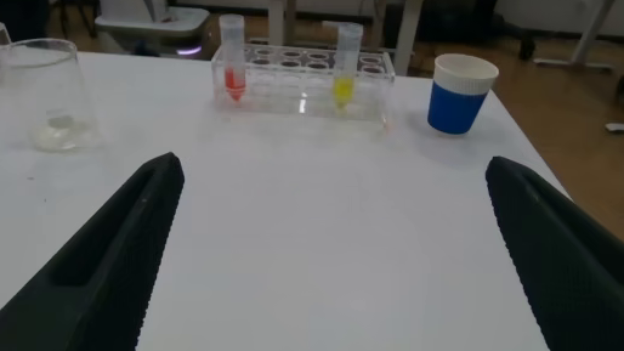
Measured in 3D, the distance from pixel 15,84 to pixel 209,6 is 131.6 inches.
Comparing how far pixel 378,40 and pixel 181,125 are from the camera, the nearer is pixel 181,125.
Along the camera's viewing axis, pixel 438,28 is 120.7 inches out.
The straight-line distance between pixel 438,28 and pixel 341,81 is 113.5 inches.
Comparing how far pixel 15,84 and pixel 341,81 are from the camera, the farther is pixel 341,81.
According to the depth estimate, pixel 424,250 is 14.7 inches from the camera.
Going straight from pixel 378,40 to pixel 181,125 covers 99.1 inches.
